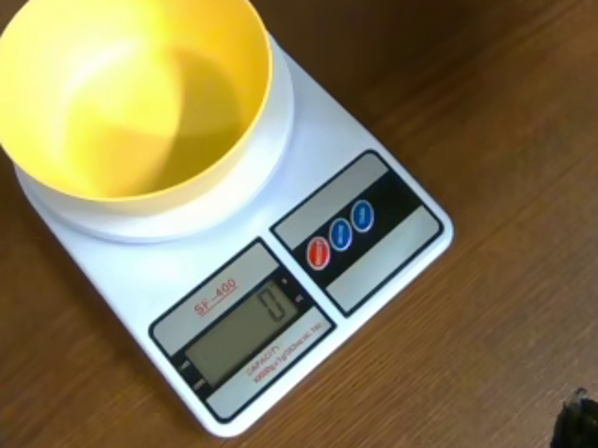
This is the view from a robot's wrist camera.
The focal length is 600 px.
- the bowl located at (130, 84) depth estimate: 295 mm.
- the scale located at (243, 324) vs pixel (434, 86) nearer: The scale located at (243, 324).
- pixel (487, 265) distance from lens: 307 mm.
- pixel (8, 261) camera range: 304 mm.
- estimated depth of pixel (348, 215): 295 mm.
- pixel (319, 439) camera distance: 276 mm.
